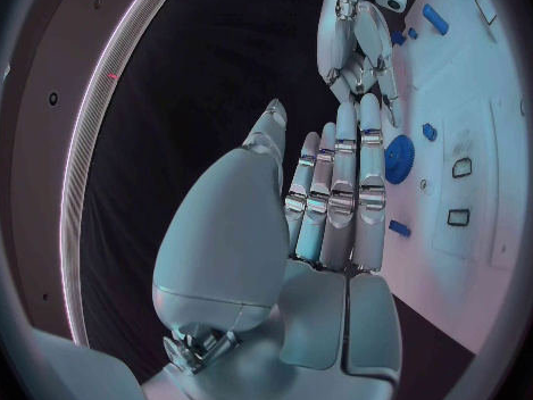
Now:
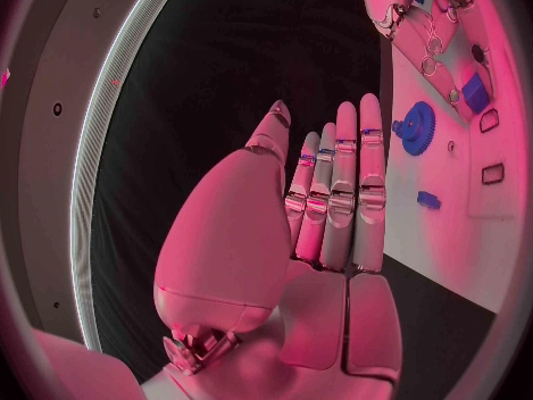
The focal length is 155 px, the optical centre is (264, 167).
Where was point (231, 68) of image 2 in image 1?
[227, 72]
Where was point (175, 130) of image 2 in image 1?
[169, 129]
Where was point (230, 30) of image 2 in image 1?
[228, 33]
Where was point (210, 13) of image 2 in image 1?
[210, 14]
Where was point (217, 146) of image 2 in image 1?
[210, 148]
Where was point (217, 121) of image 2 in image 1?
[211, 123]
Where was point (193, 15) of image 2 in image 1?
[193, 14]
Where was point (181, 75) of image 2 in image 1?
[177, 74]
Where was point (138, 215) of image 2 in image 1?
[129, 210]
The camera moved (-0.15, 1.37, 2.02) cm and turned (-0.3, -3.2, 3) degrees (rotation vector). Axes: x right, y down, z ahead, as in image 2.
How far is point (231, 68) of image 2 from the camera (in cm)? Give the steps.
In image 1: (227, 72)
Lens distortion: too large to triangulate
Depth by eye ≈ 63.3 cm
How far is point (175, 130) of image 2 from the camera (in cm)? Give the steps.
In image 1: (169, 129)
Lens distortion: too large to triangulate
Depth by eye ≈ 65.6 cm
